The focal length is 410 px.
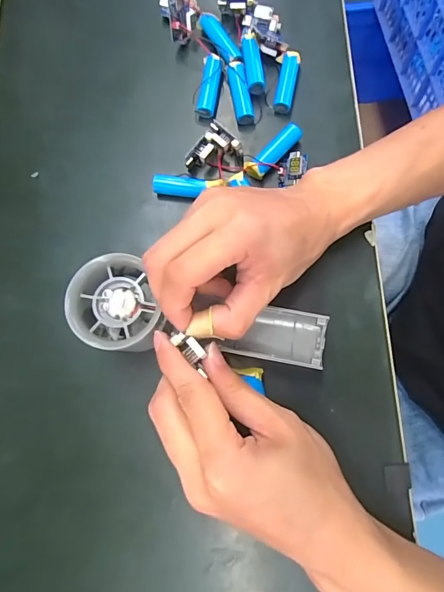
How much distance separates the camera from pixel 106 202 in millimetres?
323

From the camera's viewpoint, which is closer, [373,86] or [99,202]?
[99,202]

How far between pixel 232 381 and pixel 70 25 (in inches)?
13.77

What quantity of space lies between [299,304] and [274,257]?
3.40 inches

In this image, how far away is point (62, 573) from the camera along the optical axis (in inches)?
11.01

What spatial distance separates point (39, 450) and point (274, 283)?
0.191 meters

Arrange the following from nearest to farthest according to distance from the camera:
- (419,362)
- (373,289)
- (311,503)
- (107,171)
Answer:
(311,503), (373,289), (107,171), (419,362)

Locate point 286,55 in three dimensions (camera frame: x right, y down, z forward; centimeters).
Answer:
(5.4, -19.8, 31.8)

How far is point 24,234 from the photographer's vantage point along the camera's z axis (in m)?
0.322

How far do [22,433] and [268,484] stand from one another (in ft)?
0.594

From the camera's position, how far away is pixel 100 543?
0.922 feet

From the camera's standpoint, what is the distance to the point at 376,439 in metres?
0.276

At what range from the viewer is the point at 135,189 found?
1.063 ft

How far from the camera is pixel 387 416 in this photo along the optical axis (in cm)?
27.8

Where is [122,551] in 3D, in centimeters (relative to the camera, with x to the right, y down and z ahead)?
(-6.0, 15.8, 28.0)

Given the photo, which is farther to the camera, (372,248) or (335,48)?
(335,48)

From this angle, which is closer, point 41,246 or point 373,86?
point 41,246

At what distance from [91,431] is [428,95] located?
744mm

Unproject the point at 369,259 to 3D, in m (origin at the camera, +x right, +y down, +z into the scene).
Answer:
(0.113, -0.028, 0.301)

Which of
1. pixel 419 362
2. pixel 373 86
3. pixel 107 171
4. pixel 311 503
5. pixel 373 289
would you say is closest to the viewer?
pixel 311 503

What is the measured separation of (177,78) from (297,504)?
32.6cm

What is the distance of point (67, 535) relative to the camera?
28.2 centimetres

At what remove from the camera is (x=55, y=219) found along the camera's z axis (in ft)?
1.058
